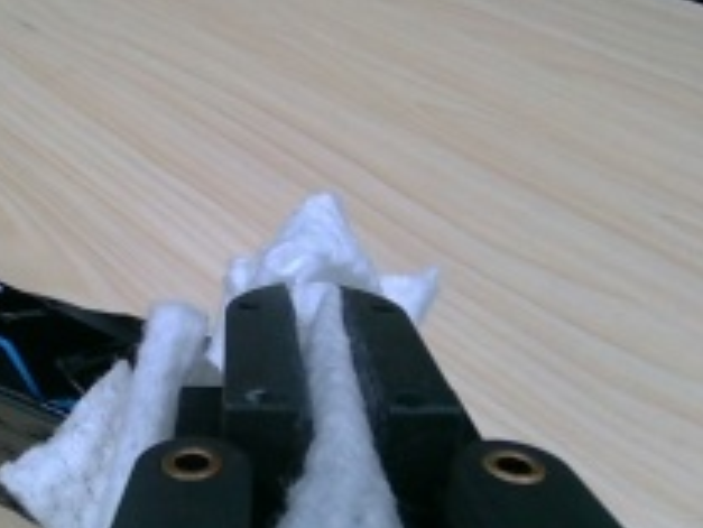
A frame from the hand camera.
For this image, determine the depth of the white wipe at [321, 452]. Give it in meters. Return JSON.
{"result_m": 0.079}

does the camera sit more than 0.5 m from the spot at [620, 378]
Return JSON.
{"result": false}

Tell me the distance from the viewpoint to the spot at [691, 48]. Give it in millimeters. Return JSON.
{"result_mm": 369}

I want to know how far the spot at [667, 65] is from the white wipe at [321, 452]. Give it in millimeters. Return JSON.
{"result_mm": 329}

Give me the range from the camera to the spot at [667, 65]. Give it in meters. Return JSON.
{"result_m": 0.356}

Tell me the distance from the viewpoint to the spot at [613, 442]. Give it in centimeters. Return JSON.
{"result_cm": 20.5}

